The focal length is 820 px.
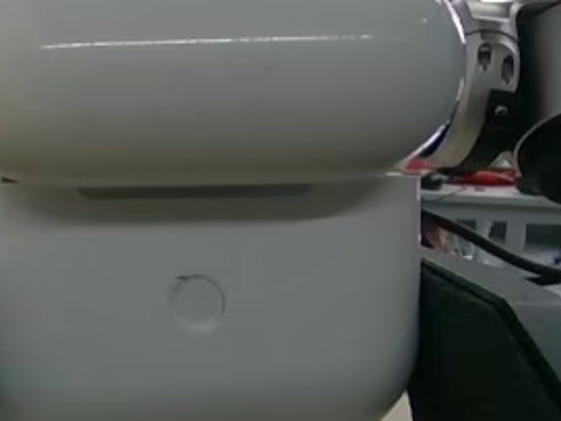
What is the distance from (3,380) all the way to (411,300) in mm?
45

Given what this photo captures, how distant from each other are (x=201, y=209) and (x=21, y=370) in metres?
0.026

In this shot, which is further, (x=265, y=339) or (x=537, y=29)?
(x=537, y=29)

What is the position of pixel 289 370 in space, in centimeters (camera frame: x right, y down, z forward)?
(0.1, 1.7, 8.7)

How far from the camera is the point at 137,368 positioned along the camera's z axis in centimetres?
8.4

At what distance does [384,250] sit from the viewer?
8.9 centimetres

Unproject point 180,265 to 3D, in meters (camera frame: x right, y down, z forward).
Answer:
(-0.011, 0.006, 0.085)

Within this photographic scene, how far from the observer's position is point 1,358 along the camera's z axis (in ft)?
0.271

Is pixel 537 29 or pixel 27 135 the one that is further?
pixel 537 29

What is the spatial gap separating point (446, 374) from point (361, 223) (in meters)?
0.018

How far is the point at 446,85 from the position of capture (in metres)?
0.081

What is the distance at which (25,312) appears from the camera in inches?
3.23

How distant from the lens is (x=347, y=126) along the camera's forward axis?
7.9cm

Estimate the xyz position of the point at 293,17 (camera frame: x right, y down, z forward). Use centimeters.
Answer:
(0.1, -1.8, 7.6)

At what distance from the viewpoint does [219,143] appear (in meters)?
0.077

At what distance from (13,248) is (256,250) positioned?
0.084ft

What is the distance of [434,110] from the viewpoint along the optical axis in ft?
0.266

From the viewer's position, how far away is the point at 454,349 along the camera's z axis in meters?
0.088

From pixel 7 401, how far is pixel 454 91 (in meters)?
0.056
